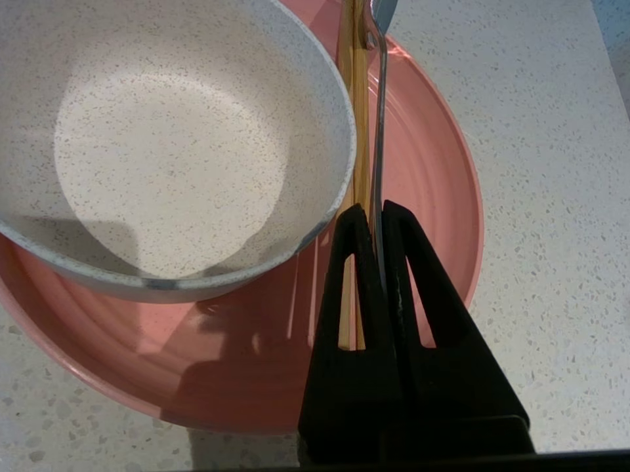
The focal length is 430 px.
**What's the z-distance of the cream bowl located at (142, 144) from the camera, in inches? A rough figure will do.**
Somewhere near 7 inches.

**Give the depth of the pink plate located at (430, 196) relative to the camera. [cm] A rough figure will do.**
Its depth is about 21 centimeters.

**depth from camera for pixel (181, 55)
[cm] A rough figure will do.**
17 centimeters.

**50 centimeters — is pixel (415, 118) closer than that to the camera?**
yes

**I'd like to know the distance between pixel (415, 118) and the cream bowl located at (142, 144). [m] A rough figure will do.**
~0.13 meters

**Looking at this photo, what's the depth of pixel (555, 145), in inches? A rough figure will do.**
Looks like 11 inches.

